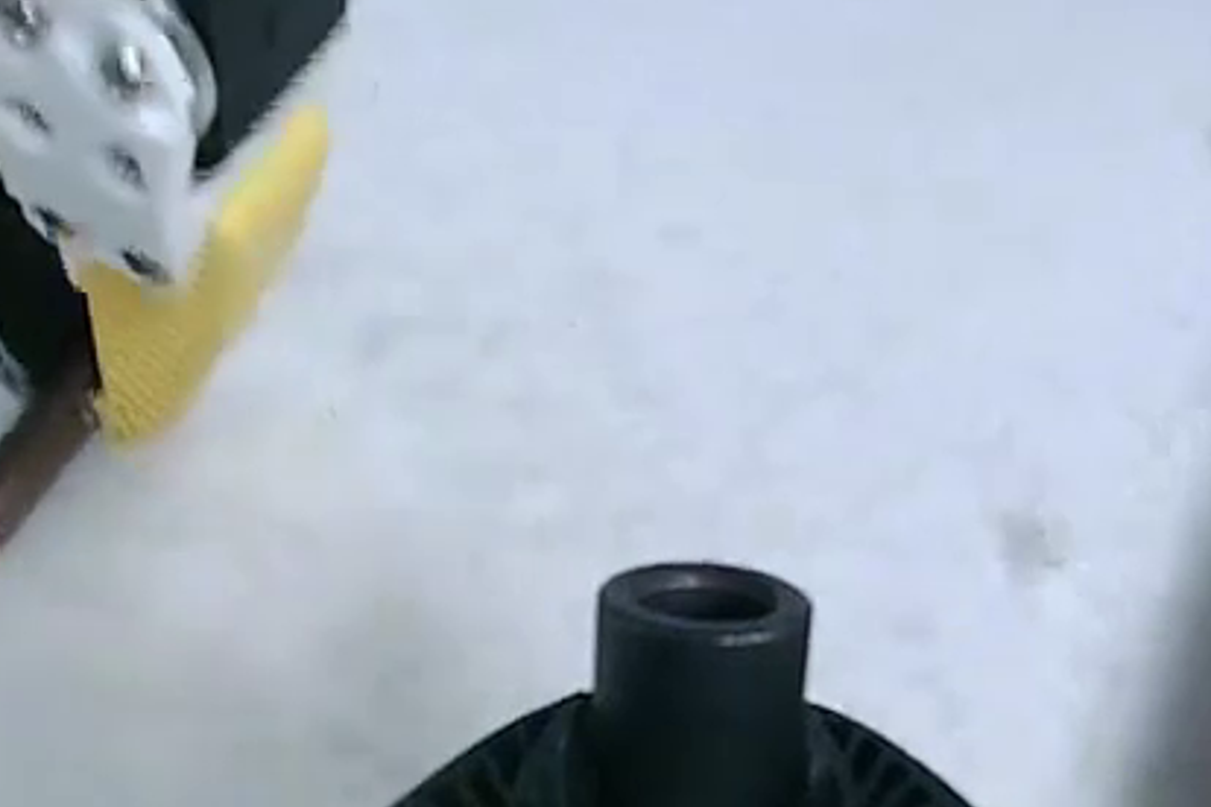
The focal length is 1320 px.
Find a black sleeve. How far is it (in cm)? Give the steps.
Location: (703, 653)
Edges: (594, 782), (805, 788)
Size in the image = √((805 − 594)² + (788 − 782)²) = 211 px
Actual size ≈ 1.9 cm
Depth = focal length × actual size / size in the image = 1320 × 1.9 / 211 = 11.9 cm
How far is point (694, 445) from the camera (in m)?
0.238
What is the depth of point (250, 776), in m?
0.186
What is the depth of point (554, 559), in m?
0.218
